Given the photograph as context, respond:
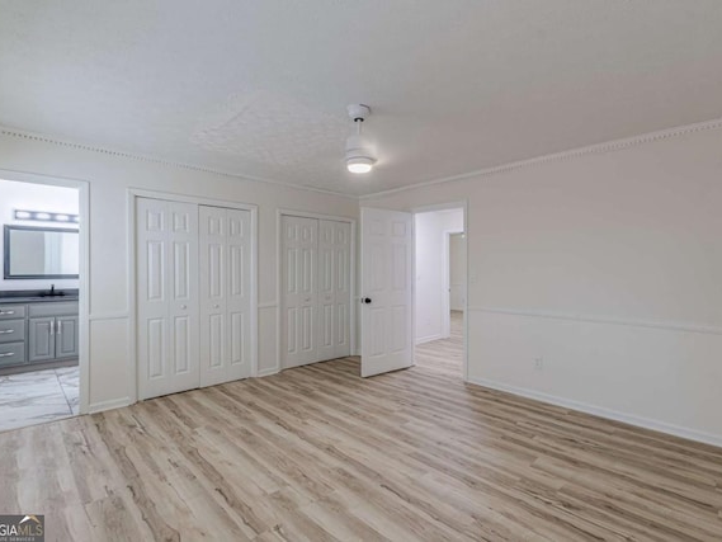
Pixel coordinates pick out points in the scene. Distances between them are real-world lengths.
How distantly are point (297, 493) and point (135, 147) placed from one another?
130 inches

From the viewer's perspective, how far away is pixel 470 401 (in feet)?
12.2

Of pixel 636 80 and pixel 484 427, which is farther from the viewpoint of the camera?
pixel 484 427

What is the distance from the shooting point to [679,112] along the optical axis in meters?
2.61

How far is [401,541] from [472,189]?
3.55 metres

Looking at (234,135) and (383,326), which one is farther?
(383,326)

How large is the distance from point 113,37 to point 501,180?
3538 mm

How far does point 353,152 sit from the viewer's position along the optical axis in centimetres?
279

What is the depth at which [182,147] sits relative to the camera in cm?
350

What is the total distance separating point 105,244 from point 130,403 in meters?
1.56

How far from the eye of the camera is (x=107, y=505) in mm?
2137

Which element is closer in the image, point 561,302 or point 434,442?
point 434,442

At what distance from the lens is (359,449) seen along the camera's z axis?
276cm

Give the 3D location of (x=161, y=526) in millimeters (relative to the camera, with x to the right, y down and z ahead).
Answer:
(-1047, 1344, 1967)

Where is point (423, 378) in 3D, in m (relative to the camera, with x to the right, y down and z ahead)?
(0.77, 1.33, 4.51)

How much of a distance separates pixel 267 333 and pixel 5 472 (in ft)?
8.42

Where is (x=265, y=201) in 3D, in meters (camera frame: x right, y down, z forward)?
(-1.19, -0.88, 4.68)

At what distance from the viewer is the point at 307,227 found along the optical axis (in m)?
5.15

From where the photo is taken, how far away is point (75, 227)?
559 cm

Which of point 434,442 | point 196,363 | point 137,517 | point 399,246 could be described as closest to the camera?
point 137,517

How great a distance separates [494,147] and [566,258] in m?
1.29

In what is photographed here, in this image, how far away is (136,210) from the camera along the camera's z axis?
375cm

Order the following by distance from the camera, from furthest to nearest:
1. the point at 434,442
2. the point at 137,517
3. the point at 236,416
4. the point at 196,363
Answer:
the point at 196,363
the point at 236,416
the point at 434,442
the point at 137,517
